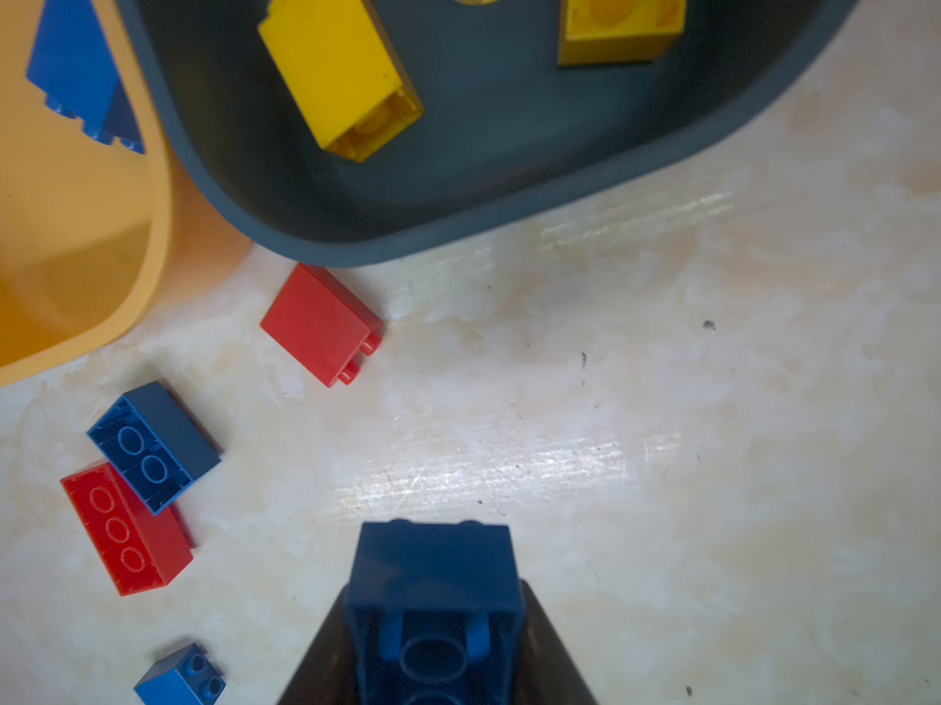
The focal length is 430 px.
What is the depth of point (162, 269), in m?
0.121
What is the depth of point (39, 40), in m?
0.144
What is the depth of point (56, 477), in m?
0.238
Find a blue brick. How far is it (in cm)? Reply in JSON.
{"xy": [179, 688], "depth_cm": 23.8}
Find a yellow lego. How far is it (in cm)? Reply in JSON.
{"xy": [326, 38], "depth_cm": 12.7}
